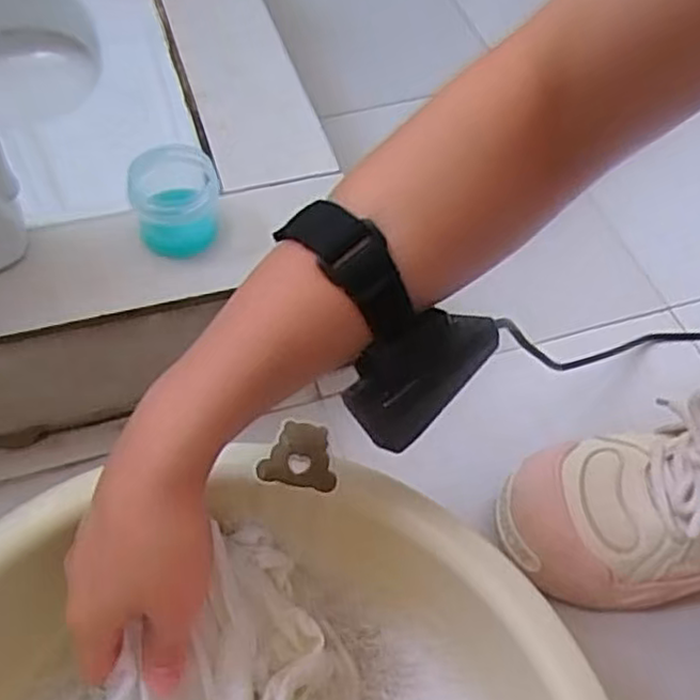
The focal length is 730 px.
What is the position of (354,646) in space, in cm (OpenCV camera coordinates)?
(0.2, 17.0, 41.9)

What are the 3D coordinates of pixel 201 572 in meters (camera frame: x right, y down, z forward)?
(-0.062, 0.092, 0.299)

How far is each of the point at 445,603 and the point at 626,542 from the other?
0.12m

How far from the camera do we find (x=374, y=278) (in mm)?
286

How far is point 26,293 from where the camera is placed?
1.408 ft

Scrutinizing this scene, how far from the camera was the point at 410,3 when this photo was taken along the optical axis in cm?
100.1

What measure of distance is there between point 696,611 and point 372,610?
221mm

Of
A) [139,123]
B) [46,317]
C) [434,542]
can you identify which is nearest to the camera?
[434,542]

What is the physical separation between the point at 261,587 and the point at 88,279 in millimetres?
216

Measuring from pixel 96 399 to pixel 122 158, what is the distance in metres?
0.17

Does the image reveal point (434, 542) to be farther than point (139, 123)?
No

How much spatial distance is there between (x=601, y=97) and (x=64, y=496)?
0.961 feet

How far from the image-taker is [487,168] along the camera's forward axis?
28.2cm

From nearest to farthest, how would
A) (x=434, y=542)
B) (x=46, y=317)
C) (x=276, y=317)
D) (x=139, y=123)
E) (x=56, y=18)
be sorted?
(x=276, y=317)
(x=434, y=542)
(x=46, y=317)
(x=139, y=123)
(x=56, y=18)

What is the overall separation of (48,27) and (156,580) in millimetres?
573

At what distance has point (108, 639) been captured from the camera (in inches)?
12.07

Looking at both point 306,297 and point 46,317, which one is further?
point 46,317

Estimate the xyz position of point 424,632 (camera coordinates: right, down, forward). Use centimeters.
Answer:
(4.1, 15.8, 41.1)

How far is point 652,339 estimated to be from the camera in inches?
24.02

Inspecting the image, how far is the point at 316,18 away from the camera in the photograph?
0.95 metres

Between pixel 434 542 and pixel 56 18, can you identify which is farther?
pixel 56 18

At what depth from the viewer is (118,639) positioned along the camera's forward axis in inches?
12.18

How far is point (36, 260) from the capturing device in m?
0.45
